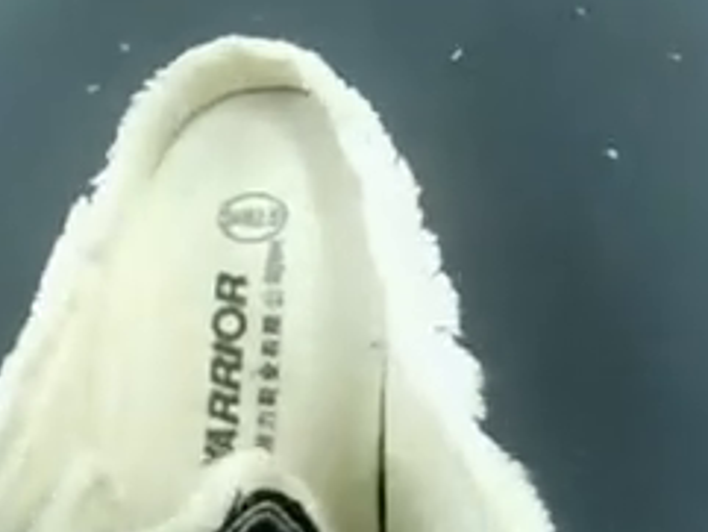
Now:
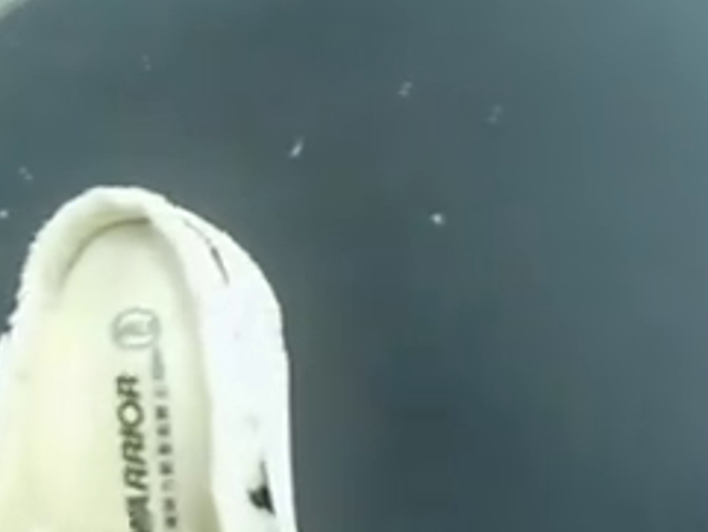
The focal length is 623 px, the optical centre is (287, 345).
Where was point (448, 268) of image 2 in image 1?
[598, 213]
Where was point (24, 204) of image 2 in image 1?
[123, 76]
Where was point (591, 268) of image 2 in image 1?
out of view
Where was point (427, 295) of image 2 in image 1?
[574, 238]
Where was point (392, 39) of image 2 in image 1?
out of view
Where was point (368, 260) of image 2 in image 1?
[514, 190]
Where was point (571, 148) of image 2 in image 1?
out of view
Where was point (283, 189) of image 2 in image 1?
[424, 101]
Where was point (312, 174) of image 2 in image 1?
[458, 91]
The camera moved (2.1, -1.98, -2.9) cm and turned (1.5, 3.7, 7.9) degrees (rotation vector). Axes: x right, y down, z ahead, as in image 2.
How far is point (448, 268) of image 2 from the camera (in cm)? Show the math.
Match in image 1: (598, 213)
Lens distortion: too large to triangulate
Depth by eye ≈ 19.4 cm
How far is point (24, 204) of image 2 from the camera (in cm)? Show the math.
Match in image 1: (123, 76)
Lens distortion: too large to triangulate
Depth by eye ≈ 22.6 cm
